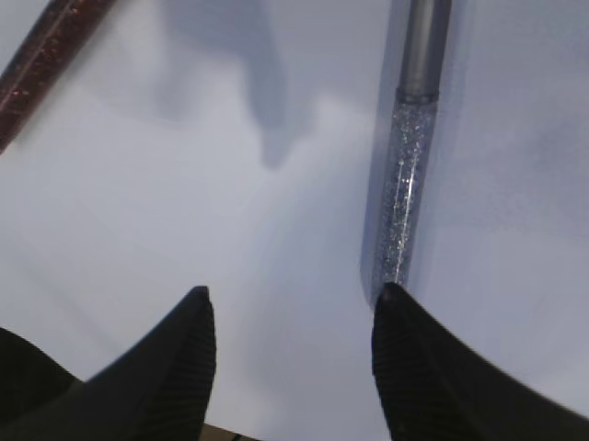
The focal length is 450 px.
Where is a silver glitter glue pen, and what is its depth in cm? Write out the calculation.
Position in the image: (414, 117)
Endpoints: (388, 148), (428, 154)
Apparent size = sqrt((428 - 388)^2 + (154 - 148)^2) = 40 px
True size: about 1.4 cm
Depth = focal length * true size / apparent size = 450 * 1.4 / 40 = 15.8 cm
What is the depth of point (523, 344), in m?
0.202
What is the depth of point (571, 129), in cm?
15.6
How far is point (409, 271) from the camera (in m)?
0.188
